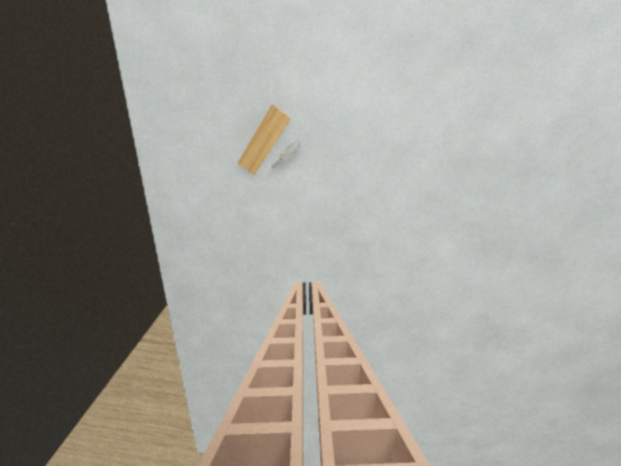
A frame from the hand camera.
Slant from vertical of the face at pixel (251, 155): 90 deg
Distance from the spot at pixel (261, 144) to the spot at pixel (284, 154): 0.029 metres
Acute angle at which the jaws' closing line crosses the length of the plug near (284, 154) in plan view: 41 deg
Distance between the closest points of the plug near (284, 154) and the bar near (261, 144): 0.010 metres
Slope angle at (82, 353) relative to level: 90 deg
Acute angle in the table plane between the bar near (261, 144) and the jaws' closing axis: 53 deg
